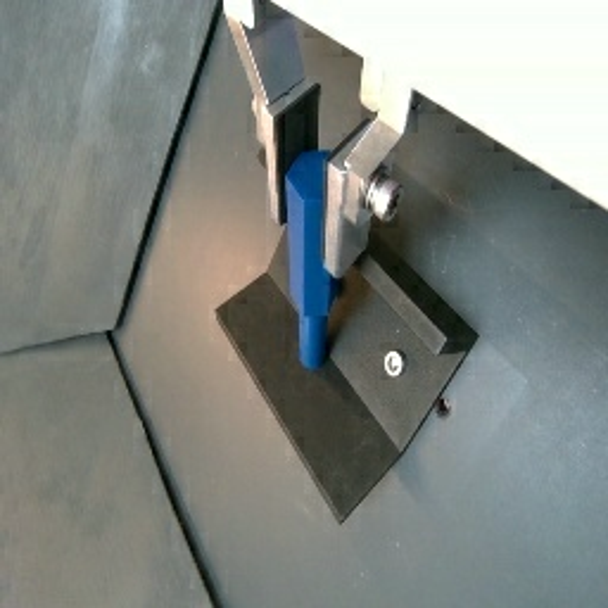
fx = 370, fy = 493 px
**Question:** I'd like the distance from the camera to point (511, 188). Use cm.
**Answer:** 16.5 cm

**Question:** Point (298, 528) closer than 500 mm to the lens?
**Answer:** yep

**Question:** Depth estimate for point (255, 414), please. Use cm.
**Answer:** 26.0 cm

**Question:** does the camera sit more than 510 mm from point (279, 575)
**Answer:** nope

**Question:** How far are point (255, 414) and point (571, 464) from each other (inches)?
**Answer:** 7.1 in

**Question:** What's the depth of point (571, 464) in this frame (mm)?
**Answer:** 149 mm

